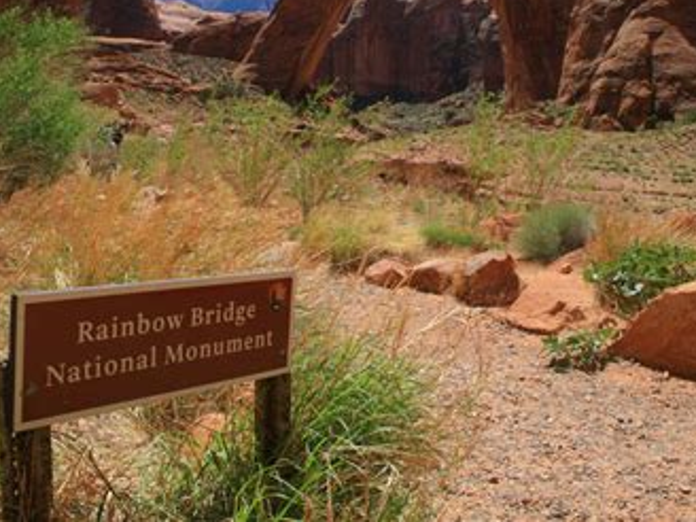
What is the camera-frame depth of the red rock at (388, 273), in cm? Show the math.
Opposite edges: (363, 273), (408, 273)
Physical size across the line of sight ≈ 31.8 cm
Apparent size = 408 - 363 = 45 px
Focal length ≈ 790 px
Distance = focal length * physical size / apparent size = 790 * 31.8 / 45 = 558.3 cm
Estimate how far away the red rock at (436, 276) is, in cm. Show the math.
Opposite edges: (406, 276), (458, 276)
Physical size across the line of sight ≈ 37.0 cm
Apparent size = 458 - 406 = 52 px
Distance = focal length * physical size / apparent size = 790 * 37.0 / 52 = 562.1 cm
